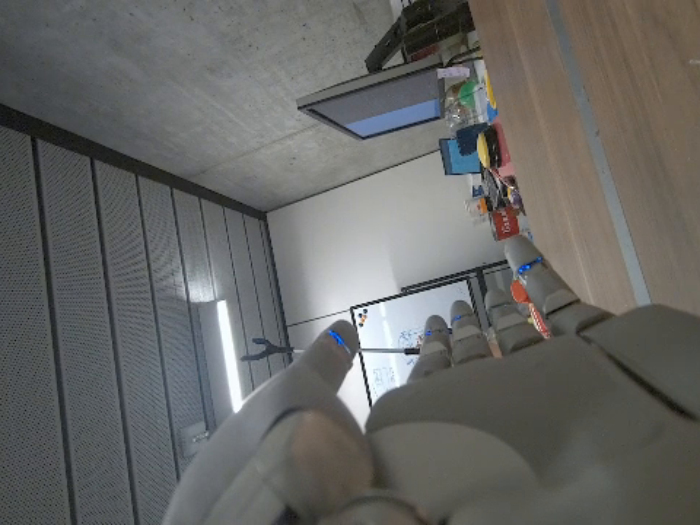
Question: Please report the distance between the lens and the spot at pixel (374, 295).
[A] 10.2 m [B] 2.3 m [C] 4.9 m
Answer: B

Question: How far is the spot at pixel (200, 201) from where the picture was taken?
[A] 1.3 m [B] 0.8 m [C] 2.1 m
Answer: C

Question: Estimate the camera's range to the spot at pixel (127, 465).
[A] 0.7 m [B] 1.4 m
Answer: B

